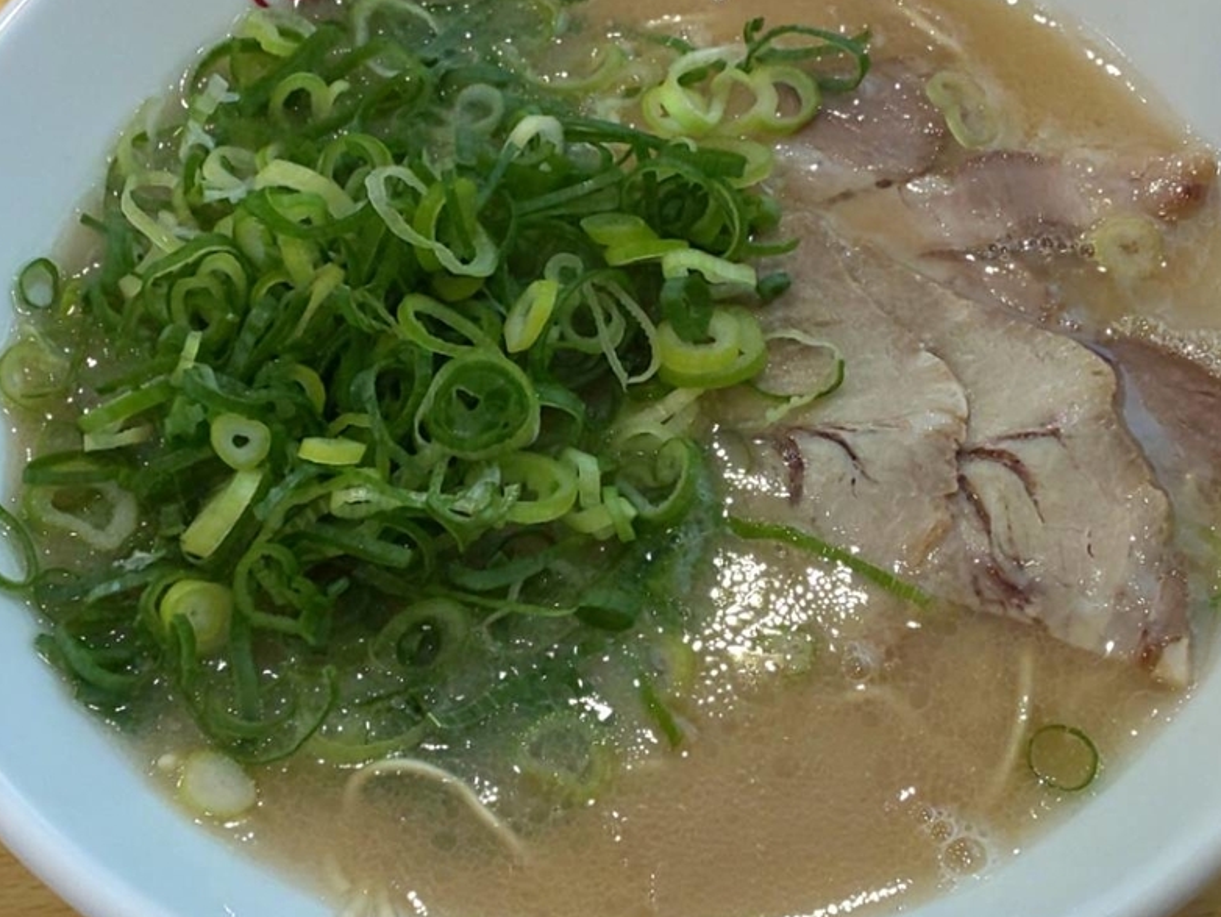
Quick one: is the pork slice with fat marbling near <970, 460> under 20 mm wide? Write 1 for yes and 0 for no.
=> 0
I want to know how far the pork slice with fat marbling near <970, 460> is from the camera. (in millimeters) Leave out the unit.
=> 246
